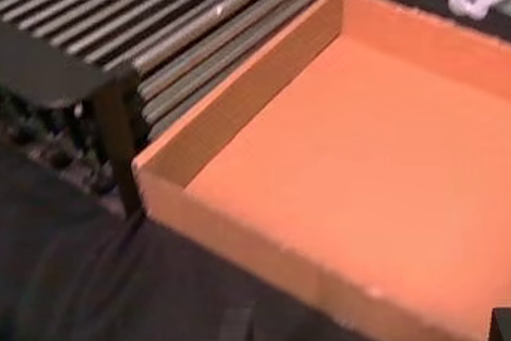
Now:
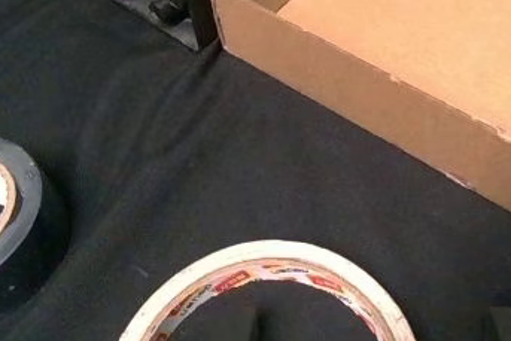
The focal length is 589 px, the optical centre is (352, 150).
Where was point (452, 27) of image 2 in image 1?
[339, 186]
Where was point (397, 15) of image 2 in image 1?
[293, 178]
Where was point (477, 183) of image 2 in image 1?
[357, 325]
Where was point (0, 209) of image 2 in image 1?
out of view
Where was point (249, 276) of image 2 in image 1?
out of view
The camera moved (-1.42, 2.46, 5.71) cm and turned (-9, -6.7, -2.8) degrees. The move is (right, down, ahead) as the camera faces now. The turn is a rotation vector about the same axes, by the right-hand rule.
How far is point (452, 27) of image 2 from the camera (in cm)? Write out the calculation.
In image 1: (339, 186)
Lens distortion: small
Corrected for the turn = (339, 186) rotated by (9, 6.7, 2.8) degrees = (409, 94)
Shift in y = 94 - 27 = 67 px
Pixels from centre = 94 - 150 = -56 px
Depth = (focal length × move down - pixels from centre × move ahead) / shift = (589 × 2.46 - (-56) × 5.71) / 67 = (1448.94 - (-319.76)) / 67 = 1768.7 / 67 = 26.4 cm
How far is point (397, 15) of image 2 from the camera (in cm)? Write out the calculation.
In image 1: (293, 178)
Lens distortion: small
Corrected for the turn = (293, 178) rotated by (9, 6.7, 2.8) degrees = (363, 84)
Shift in y = 84 - 15 = 69 px
Pixels from centre = 84 - 150 = -66 px
Depth = (focal length × move down - pixels from centre × move ahead) / shift = (589 × 2.46 - (-66) × 5.71) / 69 = (1448.94 - (-376.86)) / 69 = 1825.8 / 69 = 26.5 cm
